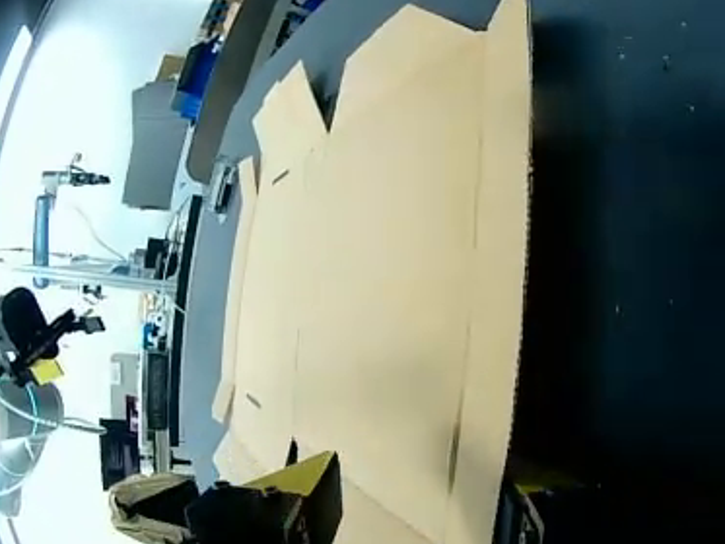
The depth of the surface at (x=354, y=476) is 16.8cm.
Measured point to point, the surface at (x=173, y=393) and the surface at (x=302, y=206) are 141.5cm apart.
Compared with the surface at (x=601, y=434), the surface at (x=173, y=393) is farther from the lens by 132.7cm.
